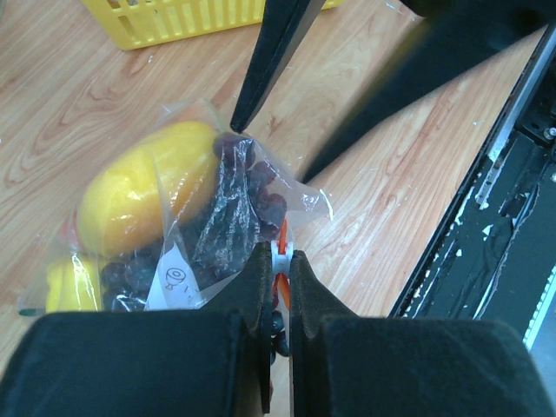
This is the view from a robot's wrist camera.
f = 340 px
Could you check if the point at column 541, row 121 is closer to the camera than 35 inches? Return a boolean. True
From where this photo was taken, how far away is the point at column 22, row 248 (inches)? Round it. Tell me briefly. It's roughly 12 inches from the lens.
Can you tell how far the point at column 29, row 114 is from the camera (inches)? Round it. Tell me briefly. Approximately 13 inches.
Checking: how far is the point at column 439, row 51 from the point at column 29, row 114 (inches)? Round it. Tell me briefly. The distance is about 15 inches.
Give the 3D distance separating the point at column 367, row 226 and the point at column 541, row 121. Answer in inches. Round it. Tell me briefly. About 10 inches.
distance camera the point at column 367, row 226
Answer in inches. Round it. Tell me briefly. It's about 14 inches away.
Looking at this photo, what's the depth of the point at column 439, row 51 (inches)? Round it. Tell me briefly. I'd estimate 3 inches.
